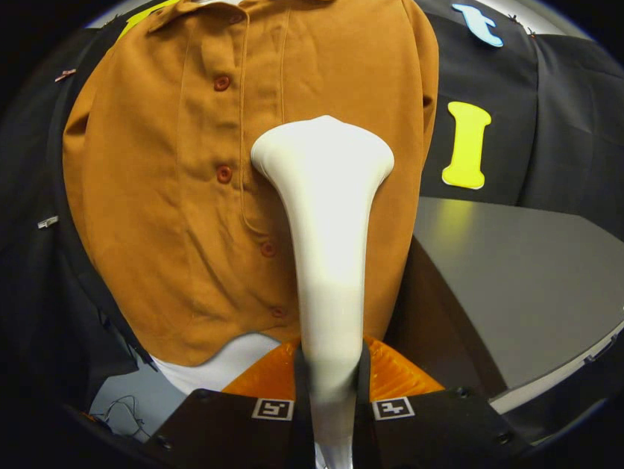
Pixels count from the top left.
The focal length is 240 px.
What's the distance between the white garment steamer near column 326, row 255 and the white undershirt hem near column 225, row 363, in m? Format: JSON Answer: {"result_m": 0.259}
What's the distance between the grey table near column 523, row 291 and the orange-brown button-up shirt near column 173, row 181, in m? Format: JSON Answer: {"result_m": 0.300}
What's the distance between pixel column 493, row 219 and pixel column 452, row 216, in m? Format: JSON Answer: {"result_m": 0.064}
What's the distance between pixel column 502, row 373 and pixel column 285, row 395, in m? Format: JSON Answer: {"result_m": 0.095}
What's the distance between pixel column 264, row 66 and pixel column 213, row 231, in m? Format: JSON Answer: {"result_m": 0.173}
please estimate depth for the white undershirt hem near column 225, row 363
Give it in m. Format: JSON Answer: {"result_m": 0.262}
